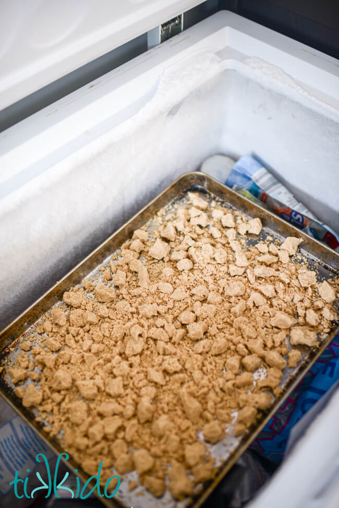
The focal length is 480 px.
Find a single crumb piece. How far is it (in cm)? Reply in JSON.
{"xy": [179, 482], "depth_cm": 53.5}
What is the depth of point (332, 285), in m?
0.698
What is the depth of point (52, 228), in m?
0.694
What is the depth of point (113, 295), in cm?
69.1
